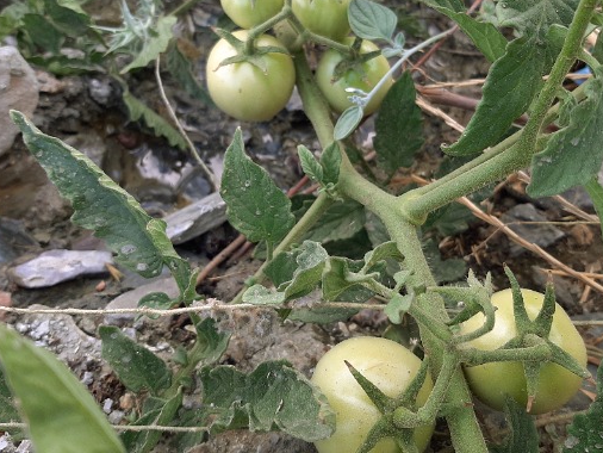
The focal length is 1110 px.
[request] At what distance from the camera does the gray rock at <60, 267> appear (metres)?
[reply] 0.642 metres
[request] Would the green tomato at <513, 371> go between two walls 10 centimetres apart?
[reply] yes
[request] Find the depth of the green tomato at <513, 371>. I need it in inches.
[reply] 19.0 inches
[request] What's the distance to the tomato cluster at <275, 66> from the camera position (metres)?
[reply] 0.592 metres
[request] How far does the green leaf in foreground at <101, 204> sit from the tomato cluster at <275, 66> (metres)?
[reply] 0.128 metres
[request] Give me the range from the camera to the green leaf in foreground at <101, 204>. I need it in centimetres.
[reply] 52.4 centimetres
